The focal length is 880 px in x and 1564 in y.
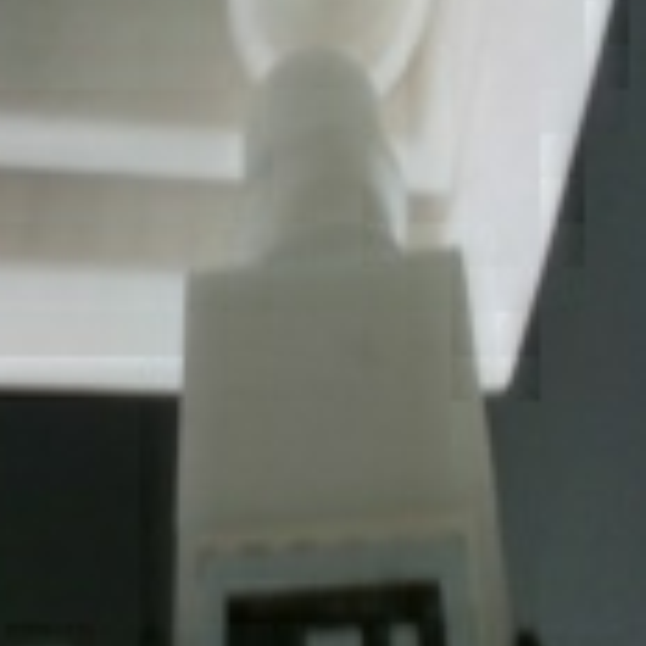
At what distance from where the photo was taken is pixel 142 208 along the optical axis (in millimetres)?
166

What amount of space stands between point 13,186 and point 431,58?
7.9cm

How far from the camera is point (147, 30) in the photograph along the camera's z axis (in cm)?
16.0

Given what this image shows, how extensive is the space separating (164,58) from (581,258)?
109 millimetres

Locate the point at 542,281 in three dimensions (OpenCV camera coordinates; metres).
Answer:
(0.054, -0.006, 0.218)

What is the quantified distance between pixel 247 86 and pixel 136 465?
0.101 metres

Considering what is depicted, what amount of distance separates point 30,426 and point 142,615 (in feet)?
0.192

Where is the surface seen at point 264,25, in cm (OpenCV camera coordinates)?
(-1.0, -2.8, 14.5)

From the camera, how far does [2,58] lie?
15.3 cm

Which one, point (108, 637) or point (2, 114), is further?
point (108, 637)

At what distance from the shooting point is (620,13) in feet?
0.603

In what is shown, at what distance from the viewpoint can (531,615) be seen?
0.285 meters

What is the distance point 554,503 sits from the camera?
26.0 centimetres

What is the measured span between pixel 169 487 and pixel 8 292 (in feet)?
0.289

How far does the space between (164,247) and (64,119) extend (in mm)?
24

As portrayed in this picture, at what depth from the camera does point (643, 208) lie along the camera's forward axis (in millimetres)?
209

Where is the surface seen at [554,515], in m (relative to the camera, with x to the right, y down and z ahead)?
(0.067, 0.031, 0.262)

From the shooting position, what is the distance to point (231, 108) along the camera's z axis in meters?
0.157

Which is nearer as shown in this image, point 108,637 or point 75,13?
point 75,13

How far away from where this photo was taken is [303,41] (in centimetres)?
15.1
